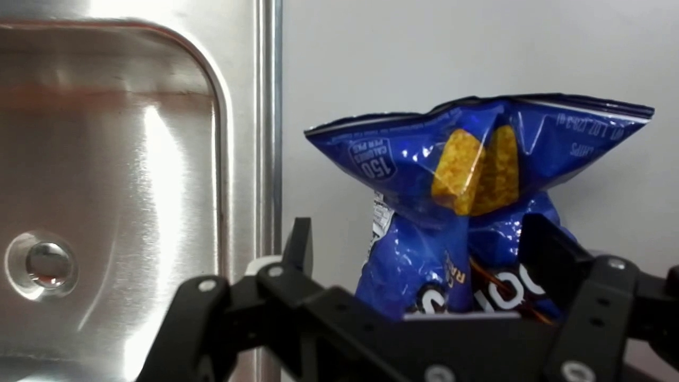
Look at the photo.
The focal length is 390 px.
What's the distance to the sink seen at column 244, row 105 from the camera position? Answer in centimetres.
21.0 centimetres
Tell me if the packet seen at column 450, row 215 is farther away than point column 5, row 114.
Nope
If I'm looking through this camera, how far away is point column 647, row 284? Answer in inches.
4.3 inches
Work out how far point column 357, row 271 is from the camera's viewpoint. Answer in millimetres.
221 millimetres
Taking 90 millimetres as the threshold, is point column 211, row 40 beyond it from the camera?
Yep
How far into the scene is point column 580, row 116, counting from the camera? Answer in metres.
0.152 metres
